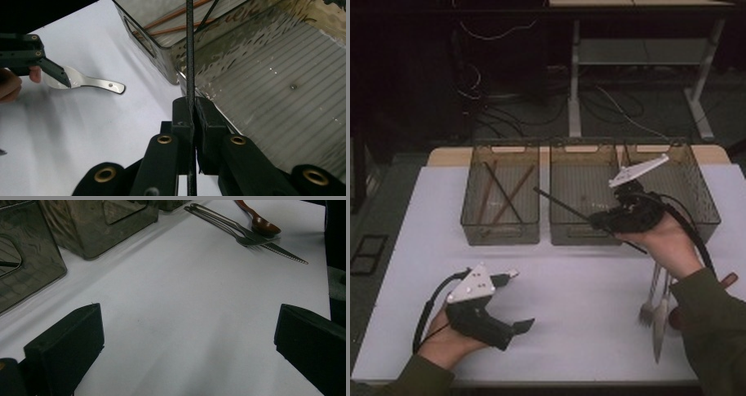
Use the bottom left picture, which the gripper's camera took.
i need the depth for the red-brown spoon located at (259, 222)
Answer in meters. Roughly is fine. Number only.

0.30

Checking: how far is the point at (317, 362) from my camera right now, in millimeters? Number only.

63

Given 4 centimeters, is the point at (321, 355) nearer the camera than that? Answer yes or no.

No

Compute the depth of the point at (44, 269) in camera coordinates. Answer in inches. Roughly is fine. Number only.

7

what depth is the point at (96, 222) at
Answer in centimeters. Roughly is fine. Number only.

19

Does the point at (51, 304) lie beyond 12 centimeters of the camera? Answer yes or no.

Yes

